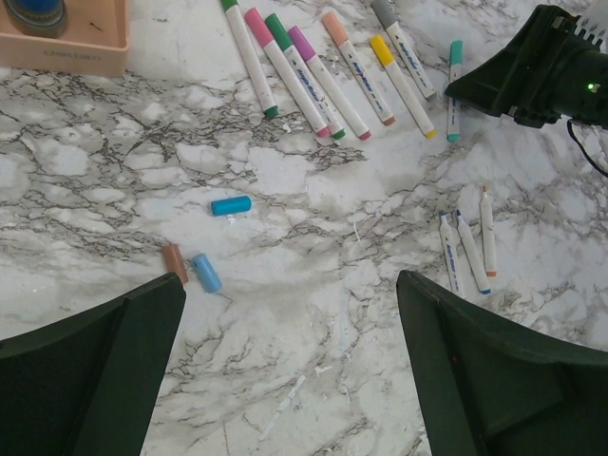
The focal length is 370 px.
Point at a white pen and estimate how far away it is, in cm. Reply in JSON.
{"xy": [471, 251], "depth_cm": 44.2}
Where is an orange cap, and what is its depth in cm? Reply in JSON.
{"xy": [330, 19], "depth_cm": 35.2}
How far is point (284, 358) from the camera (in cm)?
32.6
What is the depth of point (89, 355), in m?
0.08
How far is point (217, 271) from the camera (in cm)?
30.0
